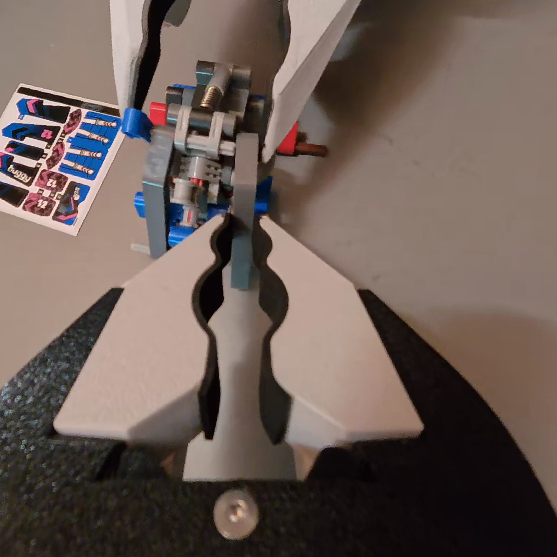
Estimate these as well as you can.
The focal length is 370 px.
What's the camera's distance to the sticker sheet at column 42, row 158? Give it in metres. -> Roughly 0.195 metres from the viewpoint.
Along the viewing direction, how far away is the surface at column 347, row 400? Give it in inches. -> 2.8 inches, roughly.
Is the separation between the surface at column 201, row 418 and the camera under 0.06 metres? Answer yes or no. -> no
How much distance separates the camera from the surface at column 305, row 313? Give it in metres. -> The depth is 0.091 metres.
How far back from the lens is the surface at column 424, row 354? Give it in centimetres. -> Looks like 8.4 centimetres.
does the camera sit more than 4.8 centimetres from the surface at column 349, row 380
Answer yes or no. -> yes
